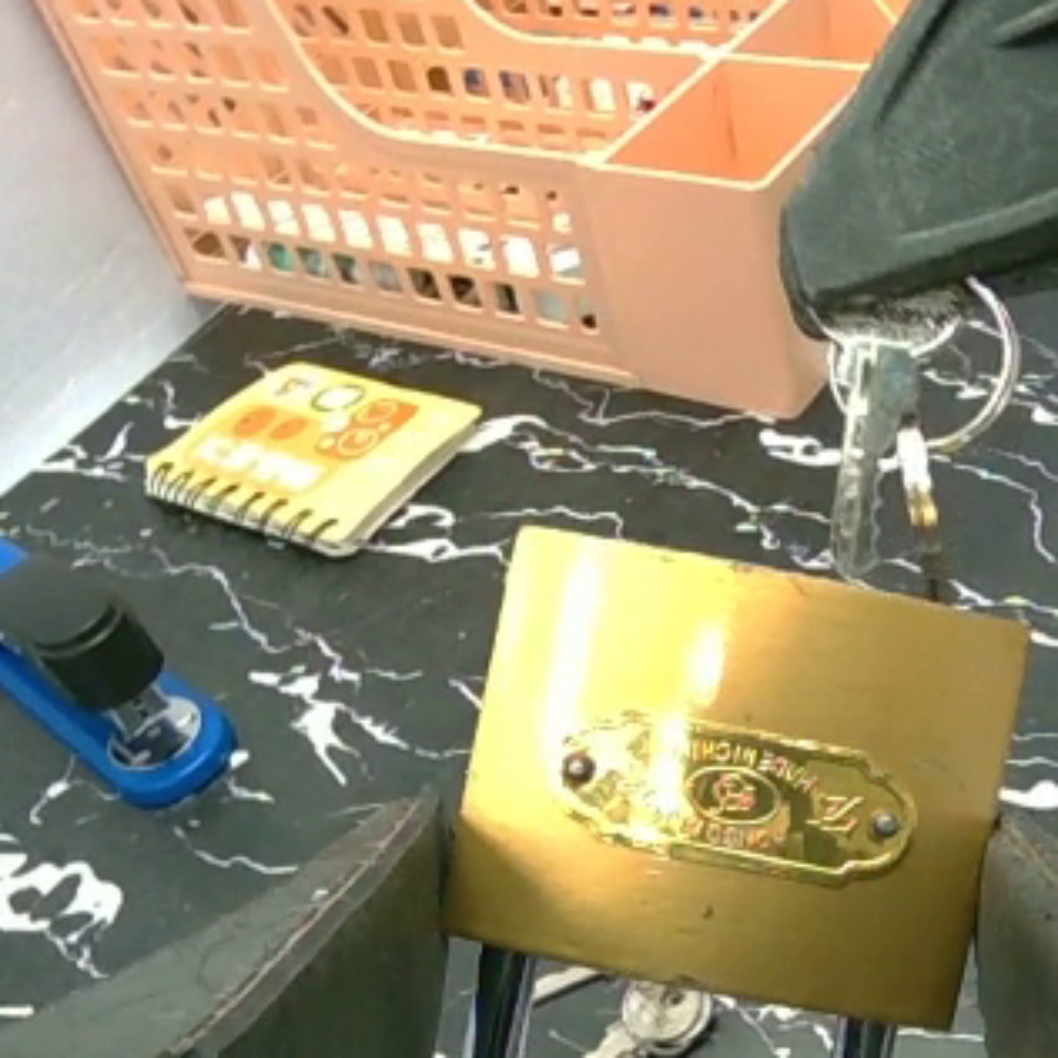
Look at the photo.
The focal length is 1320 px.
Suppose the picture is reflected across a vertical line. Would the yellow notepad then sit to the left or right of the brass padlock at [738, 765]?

Right

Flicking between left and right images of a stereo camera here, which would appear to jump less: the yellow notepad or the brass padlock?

The yellow notepad

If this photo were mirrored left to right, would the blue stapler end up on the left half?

No

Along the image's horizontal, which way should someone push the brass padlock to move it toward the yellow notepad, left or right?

Left

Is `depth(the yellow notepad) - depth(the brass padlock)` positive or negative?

Positive

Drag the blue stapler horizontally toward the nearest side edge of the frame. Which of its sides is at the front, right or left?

Left

